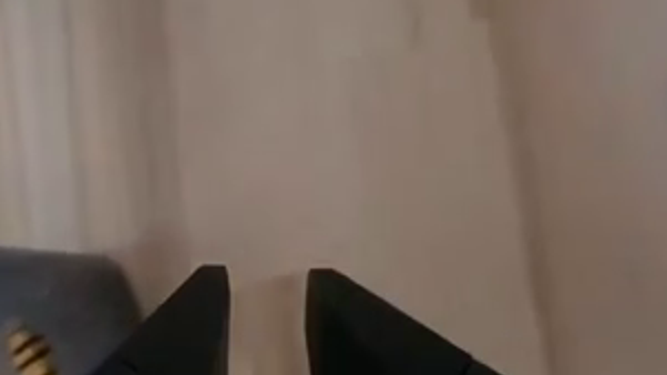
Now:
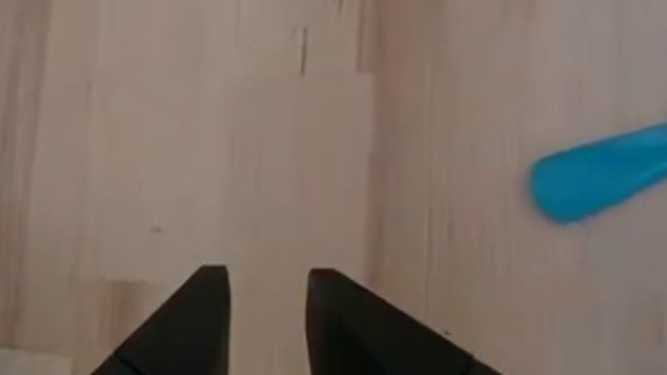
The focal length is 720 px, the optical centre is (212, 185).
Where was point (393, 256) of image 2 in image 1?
[547, 202]
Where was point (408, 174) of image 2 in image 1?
[546, 114]
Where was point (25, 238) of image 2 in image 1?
[186, 254]
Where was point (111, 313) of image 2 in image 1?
[278, 311]
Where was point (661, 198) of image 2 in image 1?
out of view
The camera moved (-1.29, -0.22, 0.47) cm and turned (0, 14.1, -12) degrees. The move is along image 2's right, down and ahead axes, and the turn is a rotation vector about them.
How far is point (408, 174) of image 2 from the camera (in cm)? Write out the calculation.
Match in image 1: (546, 114)
Lens distortion: small
With the camera's turn undone = (546, 114) rotated by (0, -14.1, 12) degrees = (357, 167)
Parallax in x = 357 − 408 = -51 px
Pixels from centre = 357 − 212 = 145 px
Depth = (focal length × move right − pixels from centre × move ahead) ÷ parallax = (720 × (-1.29) − 145 × 0.47) ÷ (-51) = (-928.8 − 68.15) ÷ (-51) = -996.95 ÷ (-51) = 19.5 cm
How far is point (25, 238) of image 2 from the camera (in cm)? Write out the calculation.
Match in image 1: (186, 254)
Lens distortion: small
With the camera's turn undone = (186, 254) rotated by (0, -14.1, 12) degrees = (-10, 231)
Parallax in x = -10 − 25 = -35 px
Pixels from centre = -10 − 212 = -222 px
Depth = (focal length × move right − pixels from centre × move ahead) ÷ parallax = (720 × (-1.29) − (-222) × 0.47) ÷ (-35) = (-928.8 − (-104.34)) ÷ (-35) = -824.46 ÷ (-35) = 23.6 cm
